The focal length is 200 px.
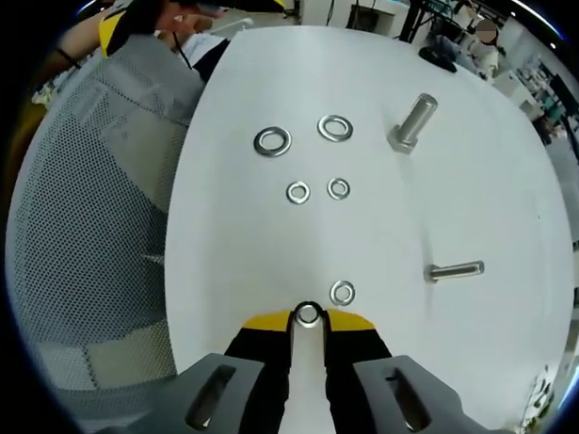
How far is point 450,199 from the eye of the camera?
0.518 ft

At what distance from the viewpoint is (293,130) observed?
18.2 cm

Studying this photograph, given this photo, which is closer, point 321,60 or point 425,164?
point 425,164

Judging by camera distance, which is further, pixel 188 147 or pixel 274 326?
pixel 188 147

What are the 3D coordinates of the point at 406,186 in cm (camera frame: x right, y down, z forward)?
(10.9, -2.9, 16.2)

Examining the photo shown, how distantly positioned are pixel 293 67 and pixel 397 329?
327mm

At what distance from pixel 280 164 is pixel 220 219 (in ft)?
0.227

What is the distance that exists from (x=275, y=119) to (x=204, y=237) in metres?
0.134

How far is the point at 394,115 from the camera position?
0.191m

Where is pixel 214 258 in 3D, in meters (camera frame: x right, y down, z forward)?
(-0.059, 0.032, 0.146)

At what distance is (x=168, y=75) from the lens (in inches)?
6.93

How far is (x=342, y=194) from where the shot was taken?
160mm

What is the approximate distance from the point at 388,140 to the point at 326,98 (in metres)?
0.086

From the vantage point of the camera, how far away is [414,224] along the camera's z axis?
15.1cm

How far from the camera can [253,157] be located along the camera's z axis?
6.79 inches

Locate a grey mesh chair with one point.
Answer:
[91,211]

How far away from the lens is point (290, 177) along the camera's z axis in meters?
0.165
